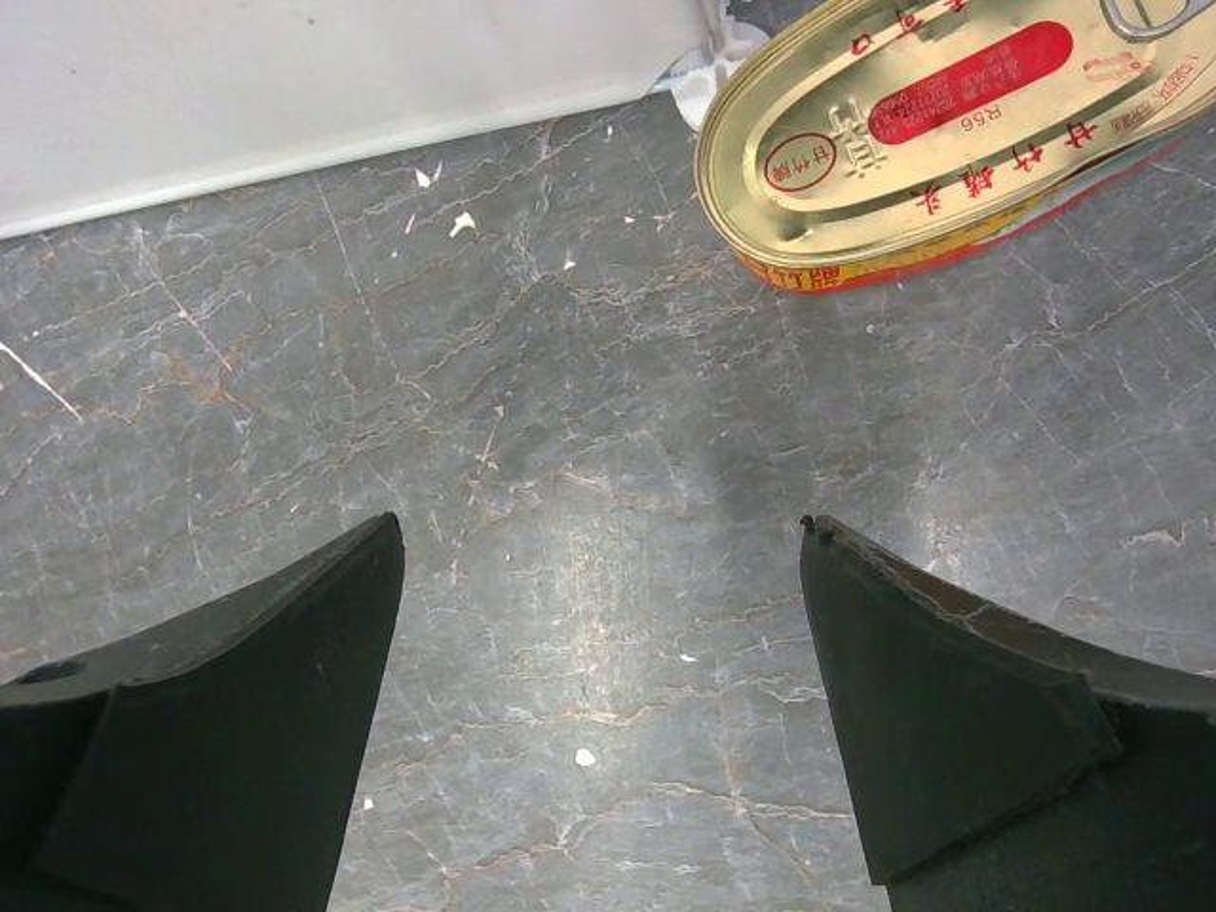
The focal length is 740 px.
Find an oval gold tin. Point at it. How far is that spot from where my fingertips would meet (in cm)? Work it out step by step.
Where the fingertips would meet: at (598, 542), depth ≈ 14.9 cm
Oval gold tin: at (893, 133), depth ≈ 19.6 cm
Ahead = object depth - fingertip depth = 19.6 - 14.9 = 4.7 cm
Right of the fingertips ≈ 7.8 cm
Down from the fingertips ≈ -10.3 cm
Straight-line distance = sqrt(ahead^2 + right^2 + down^2) = sqrt(4.7^2 + 7.8^2 + (-10.3)^2) = 13.7 cm
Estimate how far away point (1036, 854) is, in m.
0.071
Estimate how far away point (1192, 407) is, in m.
0.211
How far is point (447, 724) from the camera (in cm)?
28.6
